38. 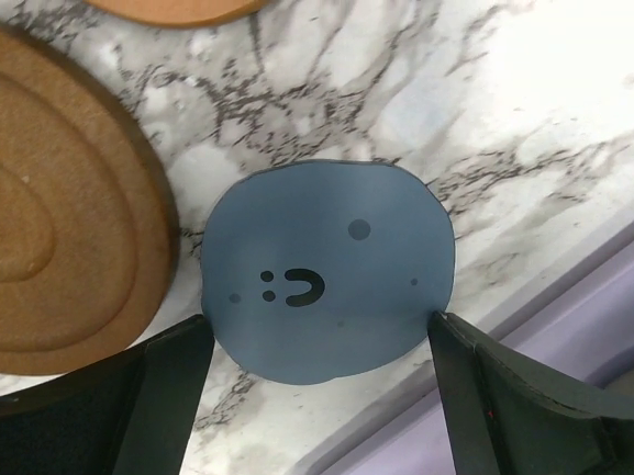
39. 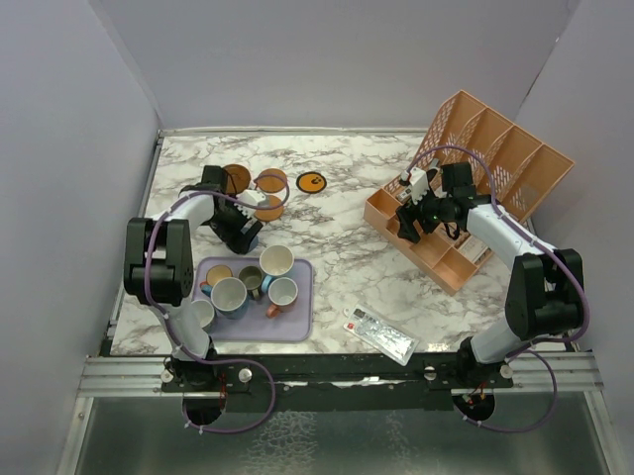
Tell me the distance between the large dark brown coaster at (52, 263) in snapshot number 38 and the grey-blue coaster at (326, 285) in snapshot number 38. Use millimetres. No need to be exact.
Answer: Around 84 millimeters, point to point.
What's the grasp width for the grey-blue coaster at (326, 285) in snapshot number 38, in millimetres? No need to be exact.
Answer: Maybe 82 millimeters.
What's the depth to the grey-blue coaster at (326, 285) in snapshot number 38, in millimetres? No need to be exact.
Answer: It's about 141 millimeters away.
